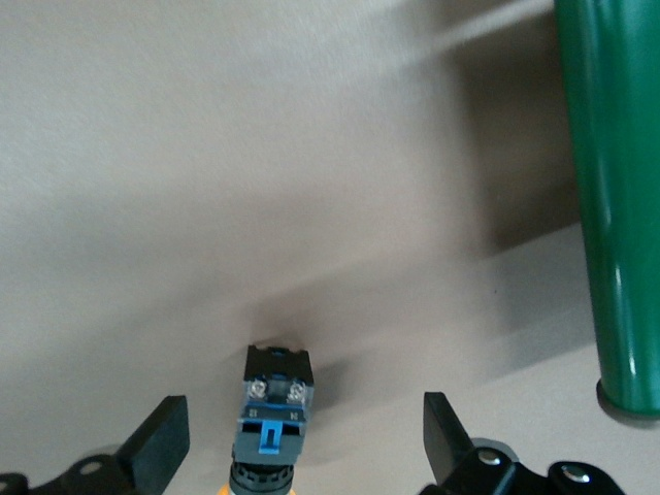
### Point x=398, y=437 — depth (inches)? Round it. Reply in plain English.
9 inches, roughly.

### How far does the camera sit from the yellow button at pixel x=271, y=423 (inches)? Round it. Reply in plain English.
Close to 6 inches.

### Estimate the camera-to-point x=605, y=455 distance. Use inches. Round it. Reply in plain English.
Depth: 10 inches.

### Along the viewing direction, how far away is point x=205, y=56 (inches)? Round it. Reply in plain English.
It's roughly 6 inches from the lens.

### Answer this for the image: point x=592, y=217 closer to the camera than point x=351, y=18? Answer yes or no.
yes

